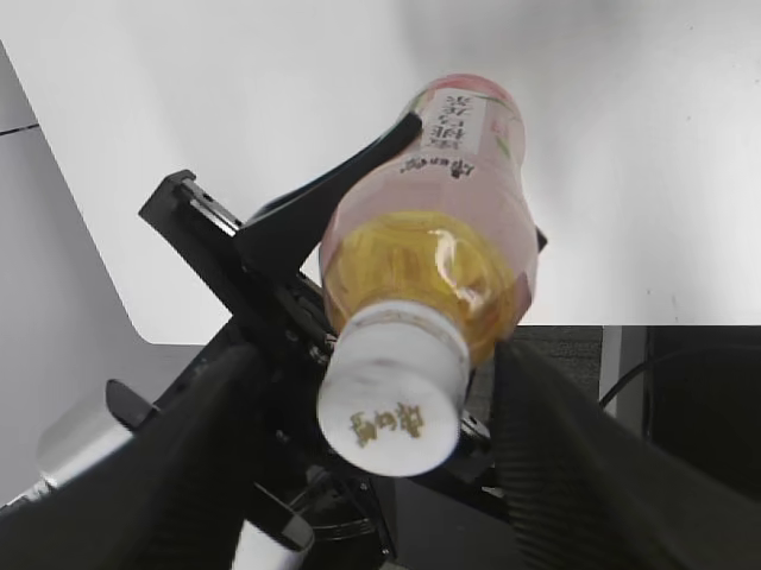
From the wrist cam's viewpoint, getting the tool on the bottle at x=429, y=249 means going up.
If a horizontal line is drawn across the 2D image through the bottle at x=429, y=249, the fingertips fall below it.
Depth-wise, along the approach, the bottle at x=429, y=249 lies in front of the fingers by 2.5 cm.
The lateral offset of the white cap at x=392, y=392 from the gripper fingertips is 0.3 cm to the right.
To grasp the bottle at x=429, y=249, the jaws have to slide right.
